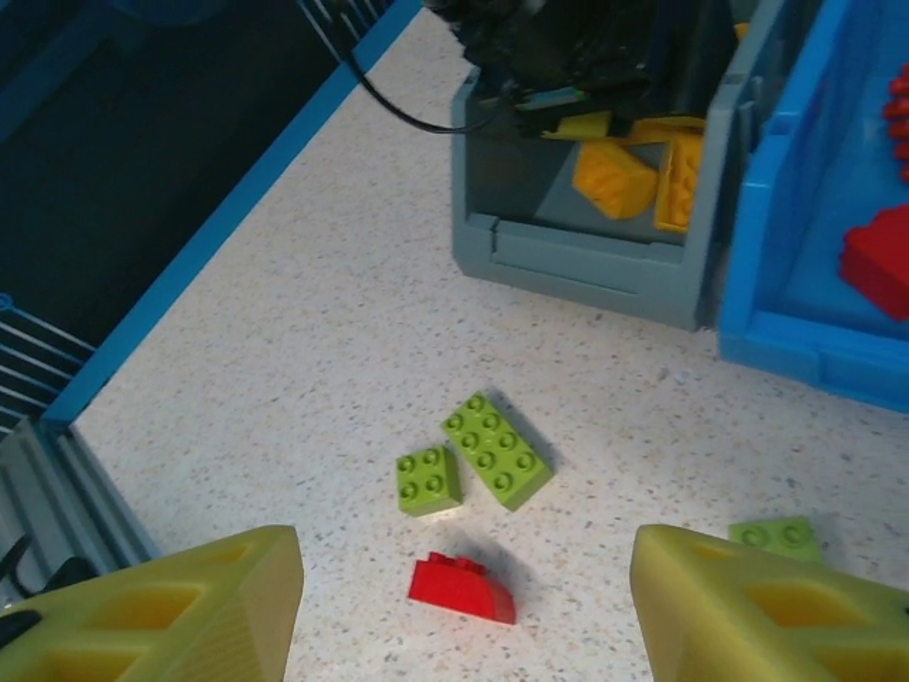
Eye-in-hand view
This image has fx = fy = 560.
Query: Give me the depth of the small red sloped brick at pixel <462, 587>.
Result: About 10.5 inches
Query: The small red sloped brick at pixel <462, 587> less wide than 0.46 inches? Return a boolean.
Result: False
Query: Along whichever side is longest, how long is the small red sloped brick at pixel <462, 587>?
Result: About 2.0 inches
